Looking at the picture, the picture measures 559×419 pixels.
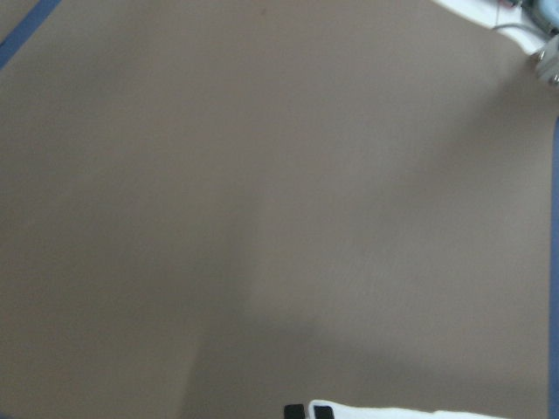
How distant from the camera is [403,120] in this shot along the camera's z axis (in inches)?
12.25

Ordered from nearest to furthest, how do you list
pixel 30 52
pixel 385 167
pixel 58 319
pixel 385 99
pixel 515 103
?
pixel 58 319 → pixel 30 52 → pixel 385 167 → pixel 385 99 → pixel 515 103

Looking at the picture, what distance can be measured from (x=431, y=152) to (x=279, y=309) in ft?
0.57

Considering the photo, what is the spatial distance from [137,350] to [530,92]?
39.2cm

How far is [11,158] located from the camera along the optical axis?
0.700ft

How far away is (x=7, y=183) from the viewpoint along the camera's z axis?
208 mm

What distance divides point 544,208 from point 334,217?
18.7 cm

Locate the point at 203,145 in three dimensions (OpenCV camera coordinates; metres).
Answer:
(-0.047, -0.041, 0.252)

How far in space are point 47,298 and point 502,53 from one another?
41.7 centimetres

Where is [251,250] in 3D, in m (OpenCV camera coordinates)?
(-0.016, 0.022, 0.236)

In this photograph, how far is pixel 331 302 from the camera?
23.9 cm

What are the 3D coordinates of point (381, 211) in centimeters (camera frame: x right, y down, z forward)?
(6.8, 0.0, 27.4)

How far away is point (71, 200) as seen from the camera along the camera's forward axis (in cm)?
21.5

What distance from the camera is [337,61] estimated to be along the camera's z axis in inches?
12.32

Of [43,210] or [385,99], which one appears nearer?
[43,210]

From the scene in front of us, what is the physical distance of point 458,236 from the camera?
0.940ft

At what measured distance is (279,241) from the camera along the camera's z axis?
0.24 metres

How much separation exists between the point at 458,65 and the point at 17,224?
35.3 centimetres

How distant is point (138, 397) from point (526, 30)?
0.69 meters

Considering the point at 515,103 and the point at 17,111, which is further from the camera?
the point at 515,103

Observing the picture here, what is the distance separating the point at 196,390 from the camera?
19.9 cm

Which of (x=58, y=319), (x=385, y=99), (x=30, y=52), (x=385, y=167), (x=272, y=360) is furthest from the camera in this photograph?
(x=385, y=99)

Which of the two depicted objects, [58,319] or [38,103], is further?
[38,103]
